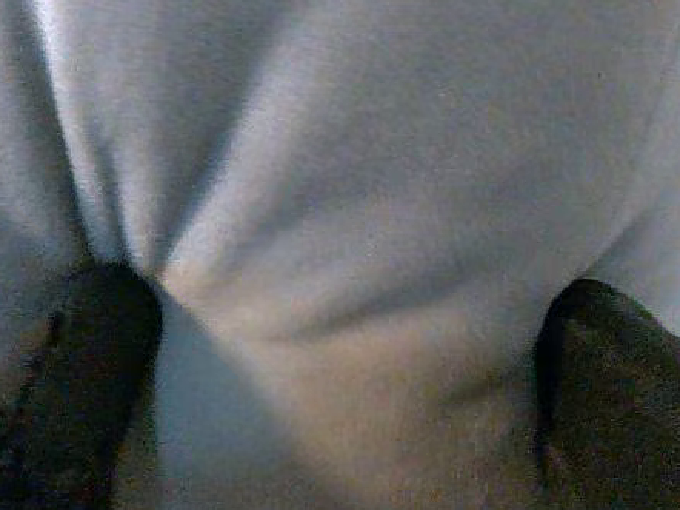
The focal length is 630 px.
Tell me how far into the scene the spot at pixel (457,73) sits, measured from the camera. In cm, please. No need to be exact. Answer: 7 cm
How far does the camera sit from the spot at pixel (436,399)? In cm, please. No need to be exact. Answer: 8 cm
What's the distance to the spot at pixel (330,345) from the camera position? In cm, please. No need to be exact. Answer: 8 cm
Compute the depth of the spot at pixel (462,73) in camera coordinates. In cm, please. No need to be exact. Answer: 7 cm
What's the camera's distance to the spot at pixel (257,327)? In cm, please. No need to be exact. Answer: 8 cm
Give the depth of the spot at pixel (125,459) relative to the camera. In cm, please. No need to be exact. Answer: 9 cm
